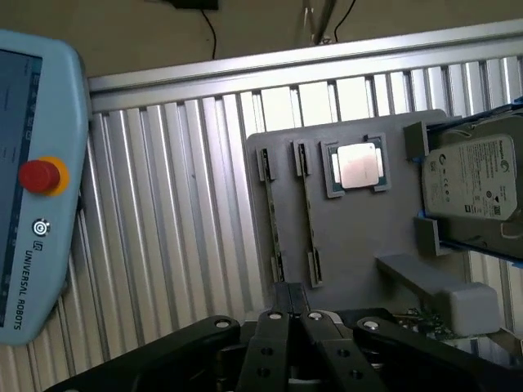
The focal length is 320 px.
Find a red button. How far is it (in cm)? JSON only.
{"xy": [38, 175], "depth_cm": 27.7}
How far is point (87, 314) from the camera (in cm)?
34.5
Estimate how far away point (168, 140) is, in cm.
34.3
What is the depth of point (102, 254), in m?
0.343
